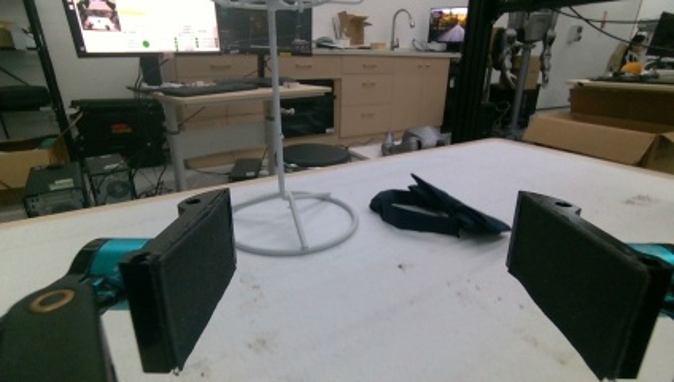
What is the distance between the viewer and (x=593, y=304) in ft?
0.226

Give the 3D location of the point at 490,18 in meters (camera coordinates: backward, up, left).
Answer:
(-1.365, 0.688, -0.610)

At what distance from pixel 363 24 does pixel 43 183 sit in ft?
8.943

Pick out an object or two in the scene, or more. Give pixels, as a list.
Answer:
- bow tie [433,209]

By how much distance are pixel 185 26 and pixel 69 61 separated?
5.011 feet

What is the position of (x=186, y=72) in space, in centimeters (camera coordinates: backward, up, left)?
(-226.2, 78.1, 99.1)

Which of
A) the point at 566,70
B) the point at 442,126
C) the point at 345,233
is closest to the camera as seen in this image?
the point at 345,233

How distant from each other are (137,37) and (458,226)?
1.596m

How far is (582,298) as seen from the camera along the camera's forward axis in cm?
7.2

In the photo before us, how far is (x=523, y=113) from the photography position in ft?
11.728

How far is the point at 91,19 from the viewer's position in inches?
51.04

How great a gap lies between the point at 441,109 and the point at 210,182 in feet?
7.821

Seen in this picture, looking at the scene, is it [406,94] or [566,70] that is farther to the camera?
[566,70]

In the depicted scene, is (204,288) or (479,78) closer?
(204,288)

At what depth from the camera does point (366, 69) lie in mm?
2929

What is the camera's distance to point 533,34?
2.839 metres

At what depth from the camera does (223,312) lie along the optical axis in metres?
0.227

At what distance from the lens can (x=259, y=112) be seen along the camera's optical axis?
255.1cm
